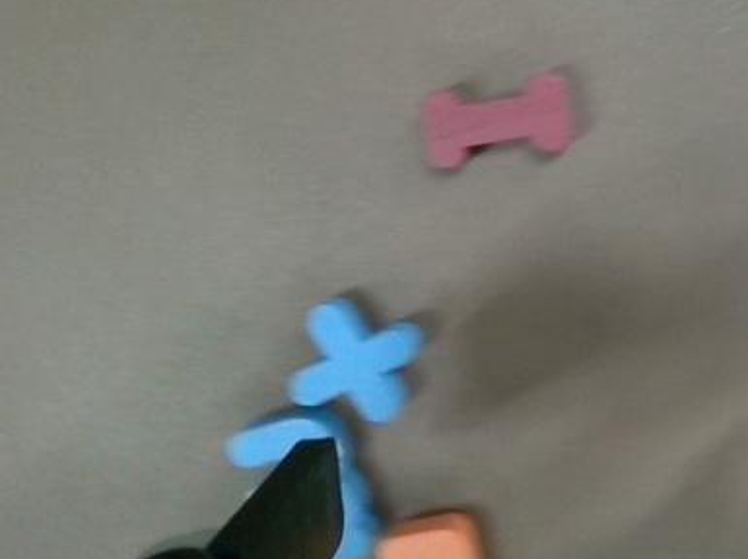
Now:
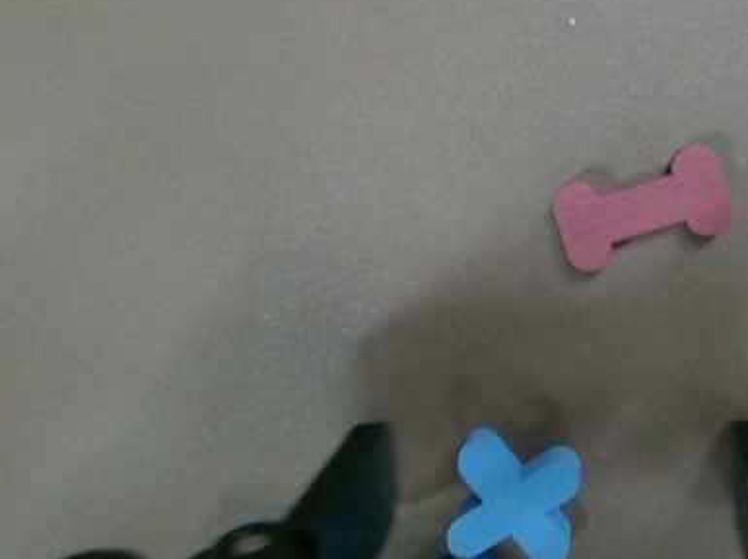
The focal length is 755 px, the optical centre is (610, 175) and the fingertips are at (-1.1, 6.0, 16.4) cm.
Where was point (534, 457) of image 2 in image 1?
[382, 325]
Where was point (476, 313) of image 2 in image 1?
[345, 194]
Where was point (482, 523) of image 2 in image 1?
[326, 377]
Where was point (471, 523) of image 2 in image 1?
[315, 376]
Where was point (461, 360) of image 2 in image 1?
[326, 233]
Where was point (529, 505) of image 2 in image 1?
[370, 366]
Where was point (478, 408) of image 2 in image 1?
[337, 277]
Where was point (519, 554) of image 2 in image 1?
[355, 407]
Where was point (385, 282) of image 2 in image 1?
[268, 159]
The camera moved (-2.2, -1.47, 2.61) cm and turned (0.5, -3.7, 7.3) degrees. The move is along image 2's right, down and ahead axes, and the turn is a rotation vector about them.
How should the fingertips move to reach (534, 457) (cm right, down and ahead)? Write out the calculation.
In image 1: (382, 325)
Lens distortion: small
Corrected for the turn = (382, 325) rotated by (-0.5, 3.7, -7.3) degrees = (455, 354)
Parallax in y = 354 - 457 = -103 px
Pixels from centre = 354 - 175 = 179 px
Depth = (focal length * move down - pixels from centre * move ahead) / parallax = (755 * (-1.47) - 179 * 2.61) / (-103) = (-1109.85 - 467.19) / (-103) = -1577.04 / (-103) = 15.3 cm
Right of the camera = (x - centre x) * depth / focal length = (534 - 610) * 15.3 / 755 = -1.5 cm
Down from the camera = (y - centre y) * depth / focal length = (457 - 175) * 15.3 / 755 = 5.7 cm
Offset = (right, down, depth) - fingertips = (-1.5, 5.7, 15.3) - (-1.1, 6.0, 16.4) = (-0.4, -0.3, -1.1) cm
Between the fingers? yes
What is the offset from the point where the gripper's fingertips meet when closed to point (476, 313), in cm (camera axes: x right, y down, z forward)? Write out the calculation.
In image 1: (345, 194)
Lens distortion: small
Corrected for the turn = (345, 194) rotated by (-0.5, 3.7, -7.3) degrees = (403, 230)
Parallax in y = 230 - 313 = -83 px
Pixels from centre = 230 - 175 = 55 px
Depth = (focal length * move down - pixels from centre * move ahead) / parallax = (755 * (-1.47) - 55 * 2.61) / (-83) = (-1109.85 - 143.55) / (-83) = -1253.4 / (-83) = 15.1 cm
Right of the camera = (x - centre x) * depth / focal length = (476 - 610) * 15.1 / 755 = -2.7 cm
Down from the camera = (y - centre y) * depth / focal length = (313 - 175) * 15.1 / 755 = 2.8 cm
Offset = (right, down, depth) - fingertips = (-2.7, 2.8, 15.1) - (-1.1, 6.0, 16.4) = (-1.6, -3.2, -1.3) cm
Between the fingers? no
